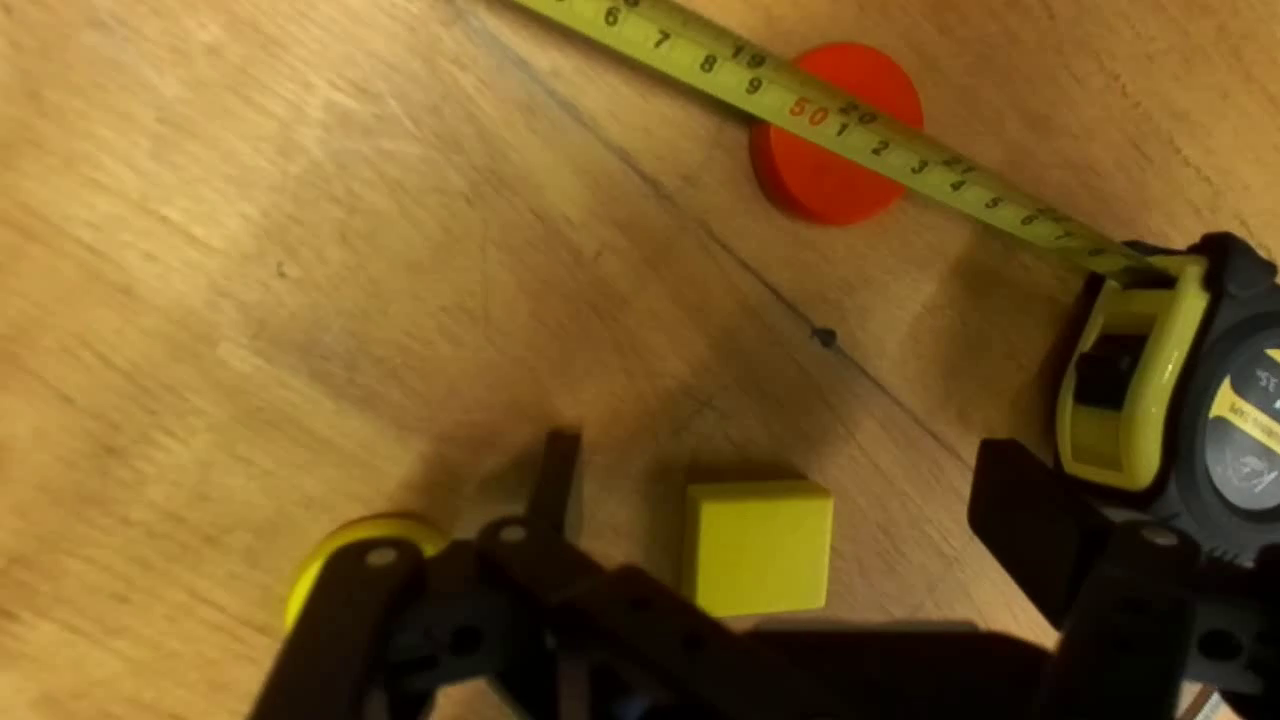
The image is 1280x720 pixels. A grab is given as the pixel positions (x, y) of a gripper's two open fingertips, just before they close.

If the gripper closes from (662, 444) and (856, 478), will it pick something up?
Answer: No

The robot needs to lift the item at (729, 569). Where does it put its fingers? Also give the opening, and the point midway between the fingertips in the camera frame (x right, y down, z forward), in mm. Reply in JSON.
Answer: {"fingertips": [[632, 543], [854, 538]], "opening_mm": 55, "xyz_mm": [24, 41, 170]}

